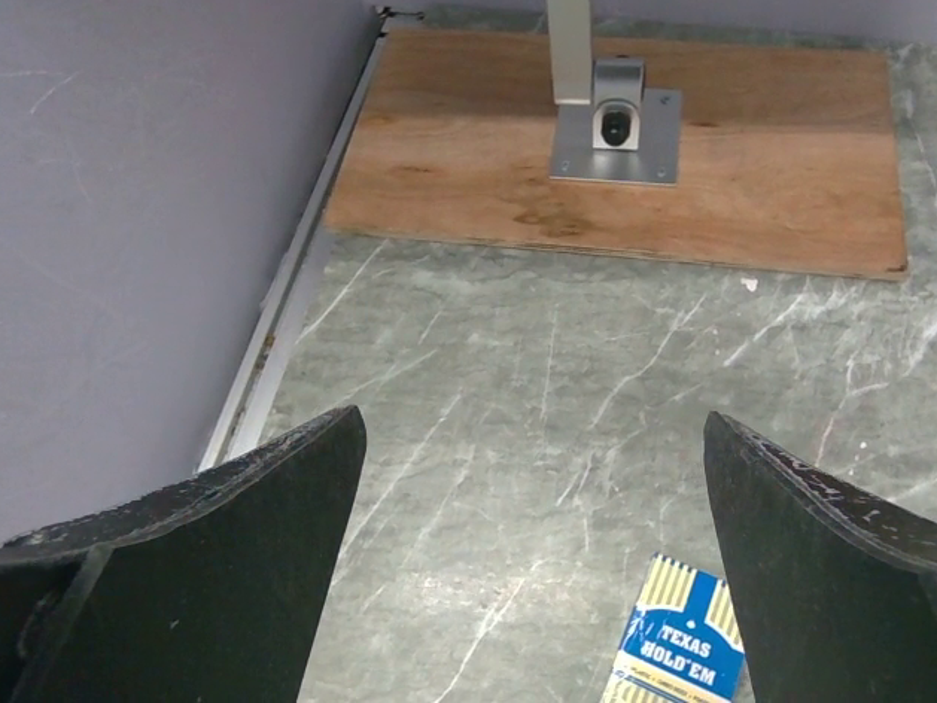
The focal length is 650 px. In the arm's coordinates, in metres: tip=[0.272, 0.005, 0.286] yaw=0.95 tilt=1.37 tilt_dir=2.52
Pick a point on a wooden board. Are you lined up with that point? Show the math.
Wooden board: at (779, 203)
Where the gripper would land if lowered straight down: (560, 584)
Offset right in the picture ≈ 0.166 m
Offset up in the picture ≈ 0.271 m
Picture right, in the arm's axes = (cos(yaw), sin(yaw)) = (cos(0.95), sin(0.95)) = (0.582, 0.813)
Picture up, in the arm's axes = (-sin(yaw), cos(yaw)) = (-0.813, 0.582)
Move = offset right × picture right + offset up × picture up = 0.166 × (0.582, 0.813) + 0.271 × (-0.813, 0.582) = (-0.124, 0.293) m
Target = tip + move = (0.272, 0.005) + (-0.124, 0.293) = (0.148, 0.298) m
Distance to move = √((-0.124)² + 0.293²) = 0.318 m
Lined up (within 0.02 m)? 0.318 ≥ 0.02, so no
